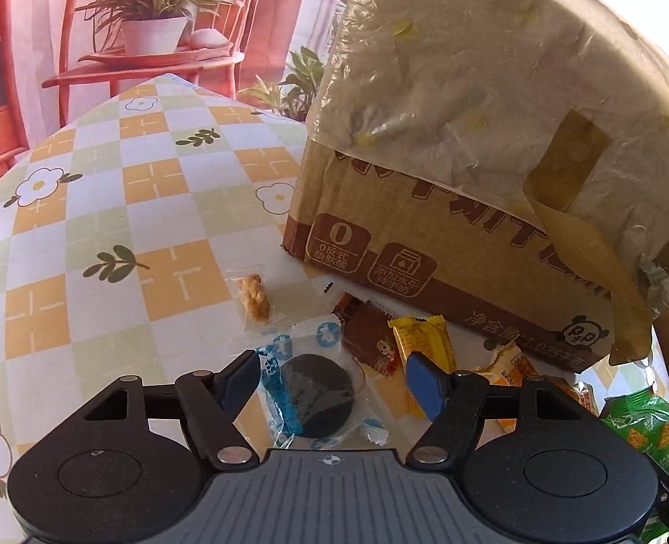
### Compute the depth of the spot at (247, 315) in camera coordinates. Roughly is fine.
7 inches

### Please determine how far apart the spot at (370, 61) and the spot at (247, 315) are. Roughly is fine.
6 inches

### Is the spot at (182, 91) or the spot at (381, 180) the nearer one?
the spot at (381, 180)

